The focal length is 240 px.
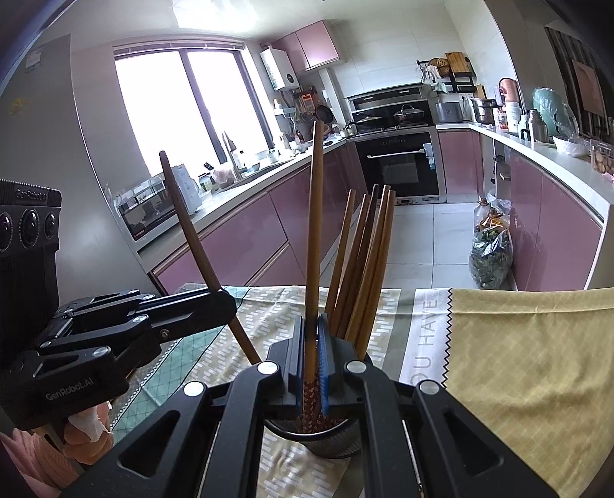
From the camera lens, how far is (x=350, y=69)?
6.311ft

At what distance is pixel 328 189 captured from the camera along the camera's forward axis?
1.789 meters

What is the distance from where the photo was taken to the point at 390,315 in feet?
0.943

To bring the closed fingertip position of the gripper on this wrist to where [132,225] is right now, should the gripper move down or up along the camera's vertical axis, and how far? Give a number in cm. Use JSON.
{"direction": "up", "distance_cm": 19.8}

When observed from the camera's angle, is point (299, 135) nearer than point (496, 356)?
No

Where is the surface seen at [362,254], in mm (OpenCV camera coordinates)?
(34, -7, 148)

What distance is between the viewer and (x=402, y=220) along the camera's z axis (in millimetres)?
1953

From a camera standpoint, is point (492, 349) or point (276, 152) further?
point (276, 152)

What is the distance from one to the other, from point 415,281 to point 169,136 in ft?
6.144

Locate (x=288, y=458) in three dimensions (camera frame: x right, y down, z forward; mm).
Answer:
(-19, 188, 172)

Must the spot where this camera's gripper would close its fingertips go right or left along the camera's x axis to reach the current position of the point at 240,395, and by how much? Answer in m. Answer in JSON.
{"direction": "left", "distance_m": 0.022}

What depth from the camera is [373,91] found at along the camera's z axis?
194.0 centimetres

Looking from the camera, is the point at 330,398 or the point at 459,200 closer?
the point at 330,398

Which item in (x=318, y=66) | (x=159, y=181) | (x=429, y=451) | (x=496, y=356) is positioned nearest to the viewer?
(x=429, y=451)

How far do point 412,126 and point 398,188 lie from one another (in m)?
0.652

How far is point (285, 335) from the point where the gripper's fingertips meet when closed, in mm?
203

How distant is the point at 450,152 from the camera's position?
64.88 inches

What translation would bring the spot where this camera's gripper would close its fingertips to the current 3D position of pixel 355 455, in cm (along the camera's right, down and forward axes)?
(4.1, 13.6, 3.0)

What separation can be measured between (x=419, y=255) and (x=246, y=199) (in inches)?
45.81

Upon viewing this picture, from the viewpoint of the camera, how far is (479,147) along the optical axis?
53.98 inches

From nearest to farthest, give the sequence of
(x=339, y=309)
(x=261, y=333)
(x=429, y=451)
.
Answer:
(x=429, y=451)
(x=339, y=309)
(x=261, y=333)

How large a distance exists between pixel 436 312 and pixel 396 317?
5.2 centimetres

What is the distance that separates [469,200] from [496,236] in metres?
1.168

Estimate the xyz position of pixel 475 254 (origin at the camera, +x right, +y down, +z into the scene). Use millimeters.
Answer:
(877, -60, 1016)

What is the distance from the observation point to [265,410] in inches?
2.53

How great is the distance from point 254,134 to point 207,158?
2.292 ft

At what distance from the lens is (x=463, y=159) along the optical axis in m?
1.626
